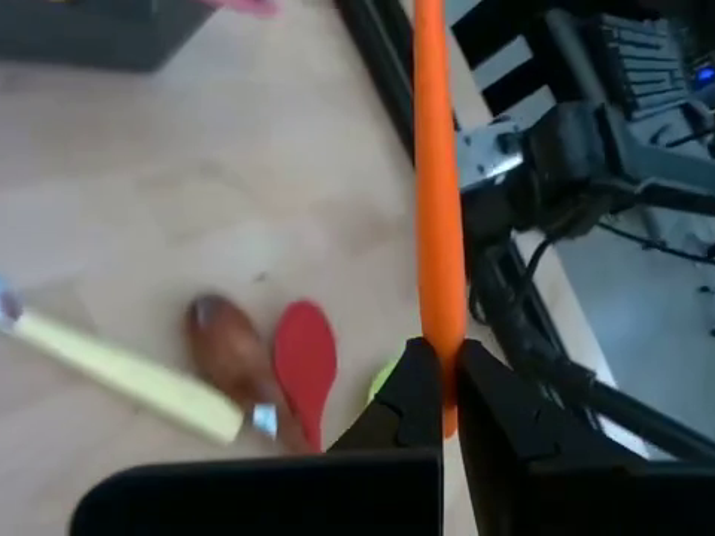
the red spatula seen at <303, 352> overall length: 0.076 meters.
